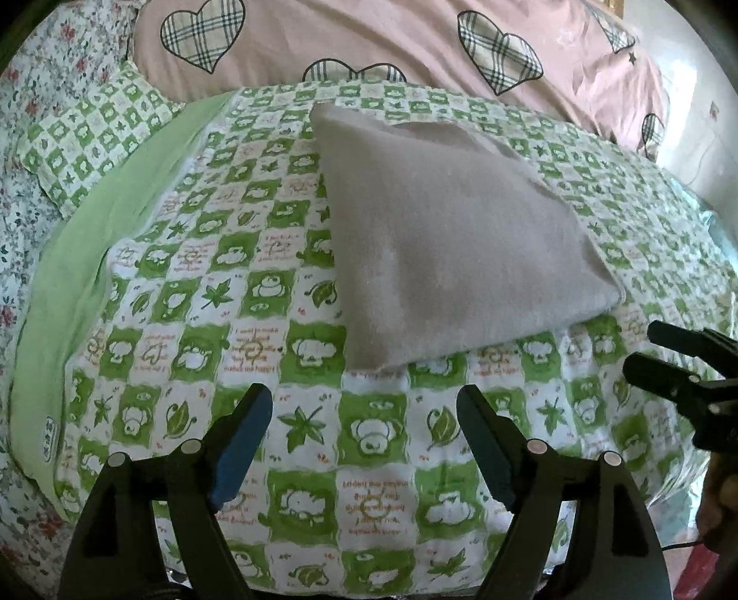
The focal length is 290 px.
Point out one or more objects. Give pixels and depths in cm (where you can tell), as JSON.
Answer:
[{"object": "grey fleecy garment", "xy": [444, 243], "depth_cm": 17.8}, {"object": "plain green strip", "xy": [88, 257]}, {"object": "green-and-white checked bedspread", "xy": [191, 295], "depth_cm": 19.8}]

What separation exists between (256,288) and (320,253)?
60 mm

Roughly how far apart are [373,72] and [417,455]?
60.5 cm

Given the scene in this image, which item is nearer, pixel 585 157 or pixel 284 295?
pixel 284 295

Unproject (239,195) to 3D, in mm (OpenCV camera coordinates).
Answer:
(-140, -114, 278)

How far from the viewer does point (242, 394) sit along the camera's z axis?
0.16m

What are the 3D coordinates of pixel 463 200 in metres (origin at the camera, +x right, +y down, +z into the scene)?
(0.070, -0.073, 0.197)

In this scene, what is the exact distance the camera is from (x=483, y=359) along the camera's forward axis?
18.0 centimetres

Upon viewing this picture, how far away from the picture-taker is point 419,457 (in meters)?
0.14

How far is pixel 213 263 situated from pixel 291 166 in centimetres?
16.0

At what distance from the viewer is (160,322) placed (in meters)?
0.18

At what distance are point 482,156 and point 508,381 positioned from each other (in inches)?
8.47

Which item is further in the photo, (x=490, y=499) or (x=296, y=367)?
(x=296, y=367)

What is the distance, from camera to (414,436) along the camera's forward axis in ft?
0.48

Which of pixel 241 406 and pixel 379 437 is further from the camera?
pixel 379 437

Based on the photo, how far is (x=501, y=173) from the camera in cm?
22.9

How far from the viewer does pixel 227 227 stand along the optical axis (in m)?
0.25

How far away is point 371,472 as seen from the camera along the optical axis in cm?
13.4
